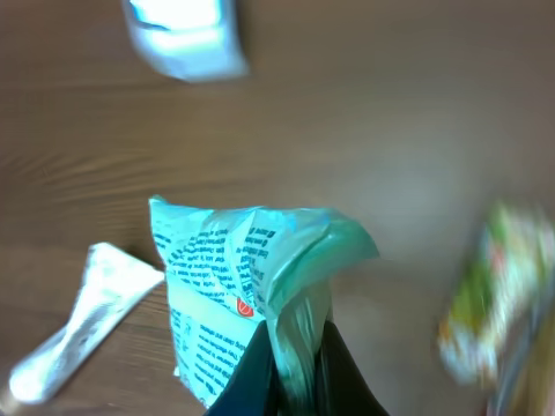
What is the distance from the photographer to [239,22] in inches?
17.12

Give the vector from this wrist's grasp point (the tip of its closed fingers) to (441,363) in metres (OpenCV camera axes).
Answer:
(0.141, 0.104, 0.231)

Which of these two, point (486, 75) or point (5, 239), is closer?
point (486, 75)

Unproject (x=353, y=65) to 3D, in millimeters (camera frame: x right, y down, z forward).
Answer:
(80, -149, 386)

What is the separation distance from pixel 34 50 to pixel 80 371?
428mm

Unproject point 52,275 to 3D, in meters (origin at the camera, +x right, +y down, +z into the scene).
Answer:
(-0.272, 0.082, 0.467)

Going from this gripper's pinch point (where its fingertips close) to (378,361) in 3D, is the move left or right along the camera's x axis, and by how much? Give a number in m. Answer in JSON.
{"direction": "right", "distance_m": 0.089}

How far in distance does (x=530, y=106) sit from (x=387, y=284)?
210mm

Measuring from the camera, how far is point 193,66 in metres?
0.416

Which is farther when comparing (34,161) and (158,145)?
(34,161)

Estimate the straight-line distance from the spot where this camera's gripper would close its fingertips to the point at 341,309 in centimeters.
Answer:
27.6

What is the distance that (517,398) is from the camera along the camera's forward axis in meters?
0.304

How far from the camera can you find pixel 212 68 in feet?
1.384

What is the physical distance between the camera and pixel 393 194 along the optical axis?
0.357 metres

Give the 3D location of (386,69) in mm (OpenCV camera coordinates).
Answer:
(112, -141, 375)

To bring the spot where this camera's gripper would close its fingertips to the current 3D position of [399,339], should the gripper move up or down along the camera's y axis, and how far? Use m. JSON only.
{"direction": "down", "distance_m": 0.086}

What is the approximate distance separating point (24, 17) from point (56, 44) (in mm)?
79

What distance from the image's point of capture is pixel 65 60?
0.508m

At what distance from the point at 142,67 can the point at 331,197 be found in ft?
0.945

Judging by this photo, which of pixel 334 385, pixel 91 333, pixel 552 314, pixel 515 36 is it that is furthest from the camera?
pixel 91 333

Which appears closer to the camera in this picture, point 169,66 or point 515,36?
point 515,36

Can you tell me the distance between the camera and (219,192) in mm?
413

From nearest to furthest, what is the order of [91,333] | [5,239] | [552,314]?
1. [552,314]
2. [91,333]
3. [5,239]

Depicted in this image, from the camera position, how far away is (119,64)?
48.0 centimetres

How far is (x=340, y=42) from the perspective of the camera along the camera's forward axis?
0.394 m

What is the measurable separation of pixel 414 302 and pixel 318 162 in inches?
6.46

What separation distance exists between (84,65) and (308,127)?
1.041 feet
